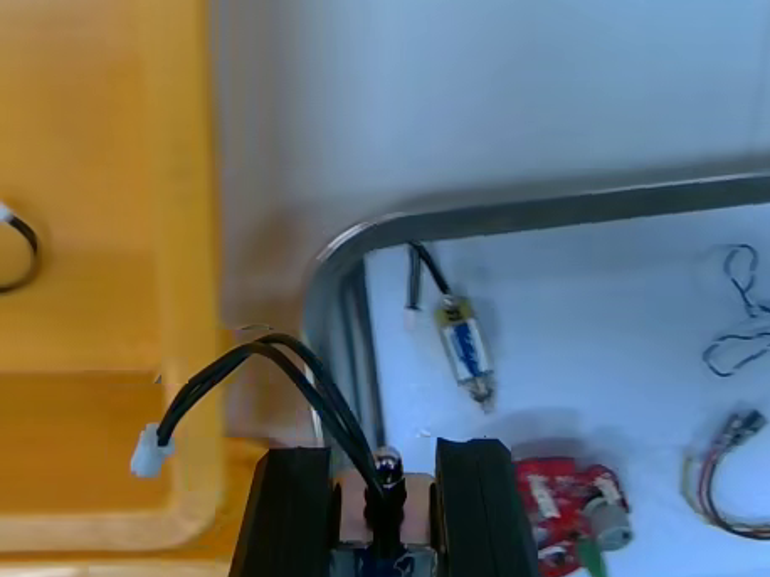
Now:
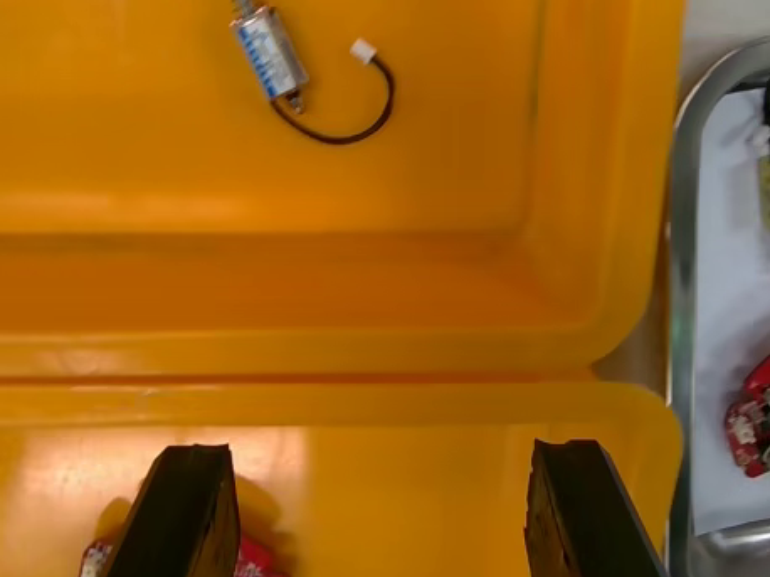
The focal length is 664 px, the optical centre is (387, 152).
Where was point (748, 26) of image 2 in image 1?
[412, 179]
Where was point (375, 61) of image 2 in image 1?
[13, 223]
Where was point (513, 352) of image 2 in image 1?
[93, 541]
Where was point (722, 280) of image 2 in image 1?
[411, 417]
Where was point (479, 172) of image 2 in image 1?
[141, 320]
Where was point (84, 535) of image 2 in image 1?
out of view
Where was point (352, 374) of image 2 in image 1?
out of view
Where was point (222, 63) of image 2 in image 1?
out of view
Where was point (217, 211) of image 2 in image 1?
out of view
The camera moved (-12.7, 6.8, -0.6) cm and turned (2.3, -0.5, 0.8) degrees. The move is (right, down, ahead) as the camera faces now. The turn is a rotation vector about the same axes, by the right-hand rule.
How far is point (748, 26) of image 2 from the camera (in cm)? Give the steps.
In image 1: (412, 179)
Lens distortion: small
Corrected for the turn = (412, 179) rotated by (-2.3, 0.5, -0.8) degrees = (418, 205)
Disparity in x = 418 − 748 = -330 px
Pixels from centre = 418 − 387 = 31 px
Depth = (focal length × move right − pixels from centre × move ahead) ÷ disparity = (664 × (-12.7) − 31 × (-0.6)) ÷ (-330) = (-8432.8 − (-18.6)) ÷ (-330) = -8414.2 ÷ (-330) = 25.5 cm
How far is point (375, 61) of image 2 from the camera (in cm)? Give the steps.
In image 1: (13, 223)
Lens distortion: small
Corrected for the turn = (13, 223) rotated by (-2.3, 0.5, -0.8) degrees = (20, 255)
Disparity in x = 20 − 375 = -355 px
Pixels from centre = 20 − 387 = -367 px
Depth = (focal length × move right − pixels from centre × move ahead) ÷ disparity = (664 × (-12.7) − (-367) × (-0.6)) ÷ (-355) = (-8432.8 − 220.2) ÷ (-355) = -8653 ÷ (-355) = 24.4 cm
